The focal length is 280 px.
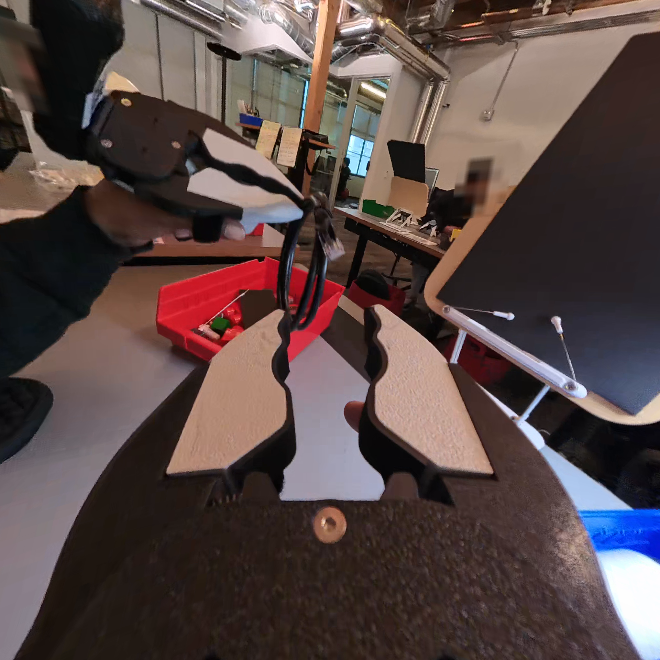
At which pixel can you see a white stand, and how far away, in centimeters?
[514, 353], 38.2 centimeters

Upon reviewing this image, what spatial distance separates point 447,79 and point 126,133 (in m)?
5.740

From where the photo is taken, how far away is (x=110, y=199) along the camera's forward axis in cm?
22.3

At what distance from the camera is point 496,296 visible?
428 millimetres

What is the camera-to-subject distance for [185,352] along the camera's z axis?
1.549 ft

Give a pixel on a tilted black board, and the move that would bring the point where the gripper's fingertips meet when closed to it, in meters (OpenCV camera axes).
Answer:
(571, 221), offset (0.338, -0.142, 0.243)

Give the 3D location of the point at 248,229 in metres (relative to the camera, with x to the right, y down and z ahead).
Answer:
(-0.074, -0.092, 0.252)

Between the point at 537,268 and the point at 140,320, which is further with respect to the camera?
the point at 140,320

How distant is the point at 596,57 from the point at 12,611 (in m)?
5.405

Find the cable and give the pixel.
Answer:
[314,278]

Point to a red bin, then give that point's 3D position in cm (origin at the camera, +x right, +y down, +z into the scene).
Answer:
(199, 307), at (-24.0, -4.2, 51.2)

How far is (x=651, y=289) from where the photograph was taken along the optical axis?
0.321m

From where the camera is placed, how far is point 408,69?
4.290 meters

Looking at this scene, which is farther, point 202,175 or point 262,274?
point 262,274

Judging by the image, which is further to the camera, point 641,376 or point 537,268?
point 537,268

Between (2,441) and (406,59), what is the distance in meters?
5.466

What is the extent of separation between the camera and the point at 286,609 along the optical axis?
4.0cm

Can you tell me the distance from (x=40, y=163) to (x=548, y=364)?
1.566 meters

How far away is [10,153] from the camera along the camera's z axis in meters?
2.244

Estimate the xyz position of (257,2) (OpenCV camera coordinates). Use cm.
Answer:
(-106.7, -481.0, 406.3)

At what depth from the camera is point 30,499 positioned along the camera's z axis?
261mm
